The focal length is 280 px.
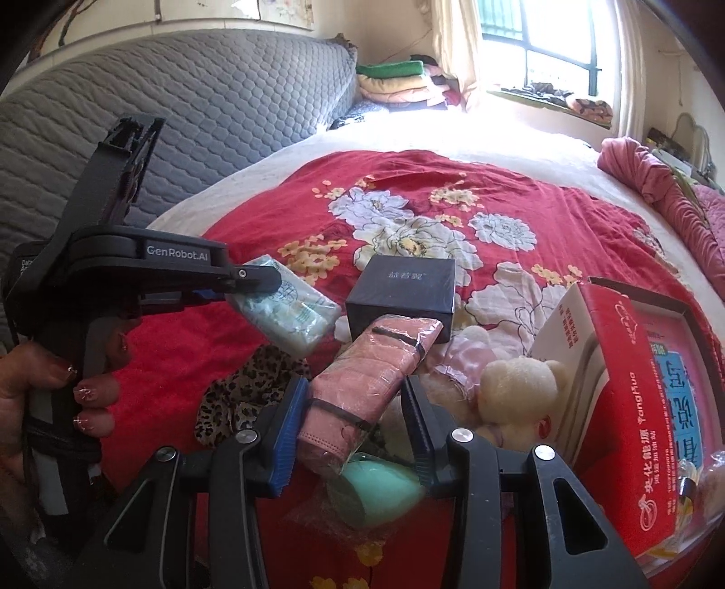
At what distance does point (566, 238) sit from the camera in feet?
1.082

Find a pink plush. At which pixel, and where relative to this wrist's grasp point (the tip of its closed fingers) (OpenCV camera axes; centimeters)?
(462, 358), offset (6.3, -0.7, 3.2)

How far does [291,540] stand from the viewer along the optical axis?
0.126 metres

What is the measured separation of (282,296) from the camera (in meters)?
0.190

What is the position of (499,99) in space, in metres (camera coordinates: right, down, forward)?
(1.318, -1.960, 1.794)

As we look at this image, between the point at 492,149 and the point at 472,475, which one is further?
the point at 492,149

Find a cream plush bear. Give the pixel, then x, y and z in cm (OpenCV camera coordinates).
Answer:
(517, 390), at (8.2, 4.1, 12.2)

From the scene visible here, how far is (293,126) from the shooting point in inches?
35.42

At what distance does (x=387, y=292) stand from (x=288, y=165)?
2.010 ft

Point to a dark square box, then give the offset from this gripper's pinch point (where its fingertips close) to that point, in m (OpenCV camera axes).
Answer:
[403,295], offset (0.030, -0.047, 0.057)

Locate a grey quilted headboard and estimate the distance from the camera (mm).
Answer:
[204, 113], 543 mm

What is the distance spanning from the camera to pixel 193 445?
0.172 m

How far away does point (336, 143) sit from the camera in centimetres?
75.7

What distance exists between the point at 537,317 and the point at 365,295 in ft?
0.558

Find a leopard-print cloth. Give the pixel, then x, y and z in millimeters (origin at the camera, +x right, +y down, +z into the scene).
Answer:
(240, 390), at (-86, 59, 188)

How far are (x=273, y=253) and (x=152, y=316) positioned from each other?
0.175 metres

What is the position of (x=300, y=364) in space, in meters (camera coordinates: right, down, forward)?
(-0.044, 0.042, 0.211)

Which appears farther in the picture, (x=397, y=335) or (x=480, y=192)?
(x=480, y=192)

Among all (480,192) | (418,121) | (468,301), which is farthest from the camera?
(418,121)

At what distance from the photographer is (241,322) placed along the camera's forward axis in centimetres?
25.7

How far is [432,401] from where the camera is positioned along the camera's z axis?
0.148 metres

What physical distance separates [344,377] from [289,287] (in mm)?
102
